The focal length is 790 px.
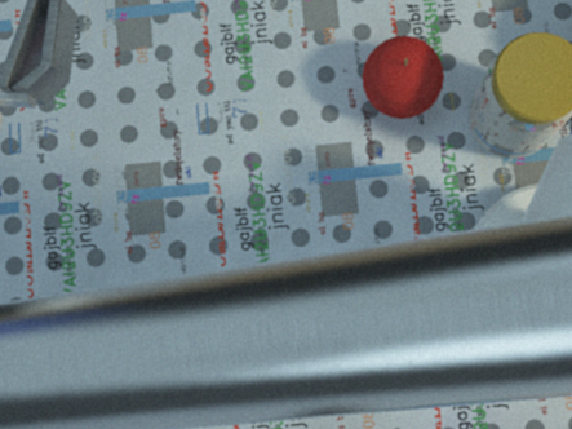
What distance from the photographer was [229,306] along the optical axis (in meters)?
0.361

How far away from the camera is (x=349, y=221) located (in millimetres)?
723

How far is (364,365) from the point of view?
334 mm

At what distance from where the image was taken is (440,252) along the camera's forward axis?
337 mm

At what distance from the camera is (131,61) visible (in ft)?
2.514

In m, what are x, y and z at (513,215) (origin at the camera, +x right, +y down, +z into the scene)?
(0.196, 0.001, 0.678)

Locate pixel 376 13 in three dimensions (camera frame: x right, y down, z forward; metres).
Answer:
(0.086, -0.189, 0.756)

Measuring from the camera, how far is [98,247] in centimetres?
73.7

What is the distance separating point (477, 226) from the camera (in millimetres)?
692

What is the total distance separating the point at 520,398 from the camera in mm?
336

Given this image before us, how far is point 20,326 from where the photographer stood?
0.405 metres
